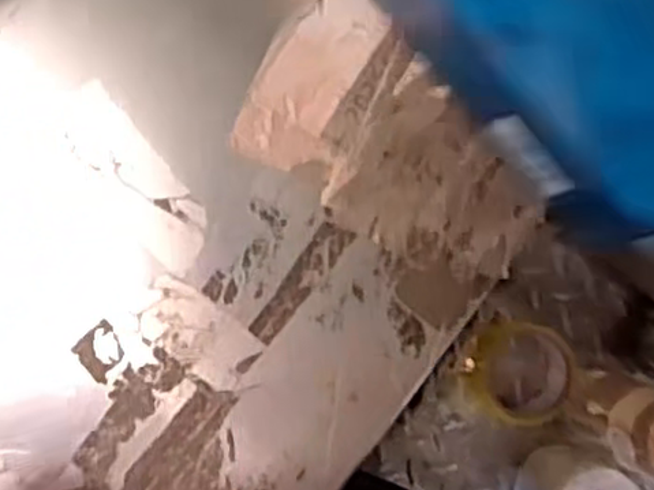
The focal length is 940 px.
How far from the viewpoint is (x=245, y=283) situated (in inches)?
23.66

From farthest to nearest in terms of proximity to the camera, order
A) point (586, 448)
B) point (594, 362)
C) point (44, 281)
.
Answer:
point (594, 362)
point (586, 448)
point (44, 281)

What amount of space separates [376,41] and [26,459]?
0.34 meters

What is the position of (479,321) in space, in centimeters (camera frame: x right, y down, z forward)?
(14.9, 7.4, 92.4)

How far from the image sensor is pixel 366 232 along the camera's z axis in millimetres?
610

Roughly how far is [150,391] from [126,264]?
82mm

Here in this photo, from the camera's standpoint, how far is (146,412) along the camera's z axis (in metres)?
0.59

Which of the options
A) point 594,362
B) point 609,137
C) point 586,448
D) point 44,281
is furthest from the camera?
point 594,362

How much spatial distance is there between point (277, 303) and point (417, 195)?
0.377 ft

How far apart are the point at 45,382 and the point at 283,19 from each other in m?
0.28

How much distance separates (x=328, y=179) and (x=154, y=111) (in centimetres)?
12.0

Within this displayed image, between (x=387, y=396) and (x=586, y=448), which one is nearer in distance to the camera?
(x=387, y=396)

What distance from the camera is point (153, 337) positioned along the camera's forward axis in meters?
0.59

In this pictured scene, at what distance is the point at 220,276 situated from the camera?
59.9 cm

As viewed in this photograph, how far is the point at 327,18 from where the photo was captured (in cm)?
60.1

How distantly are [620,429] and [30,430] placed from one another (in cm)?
47.0

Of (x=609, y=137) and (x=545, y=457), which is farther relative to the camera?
(x=545, y=457)

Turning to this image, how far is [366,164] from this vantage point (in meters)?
0.61

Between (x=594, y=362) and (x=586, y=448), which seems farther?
(x=594, y=362)

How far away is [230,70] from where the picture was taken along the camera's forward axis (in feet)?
1.99

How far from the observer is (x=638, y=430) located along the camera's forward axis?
767mm

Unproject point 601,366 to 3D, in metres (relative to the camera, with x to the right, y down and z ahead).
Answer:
(0.271, 0.120, 0.940)

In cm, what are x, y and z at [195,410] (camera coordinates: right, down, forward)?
(-8.4, 10.5, 59.9)
